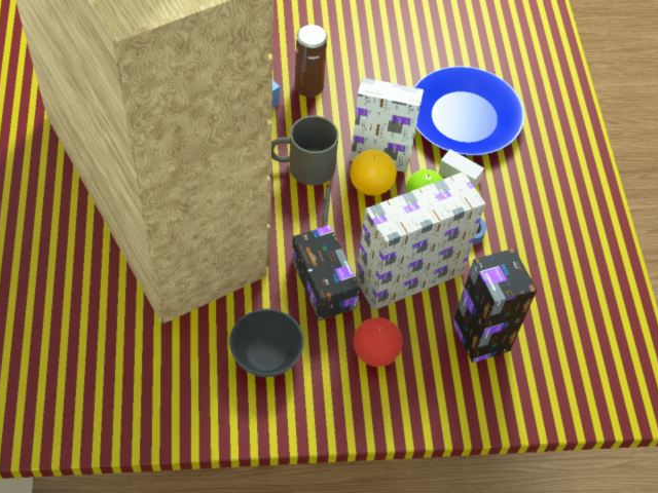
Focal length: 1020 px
camera to the block at (460, 164) distance pls
174 cm
How far off is the box at (494, 304) from whoever took this picture?
143 cm
Tell me whether the spot at pixel (15, 438) is closer to the camera than the can at (311, 61).
yes
I need to know: is the plate at (469, 110) over 89 cm from the camera?
yes
I need to know which of the spot at pixel (172, 177) and the spot at pixel (38, 69) is farther from the camera.
the spot at pixel (38, 69)
How far does the spot at pixel (58, 127) lie from the point of view of this shot?
172 cm
Estimate the distance between the camera and the spot at pixel (156, 314).
159 cm
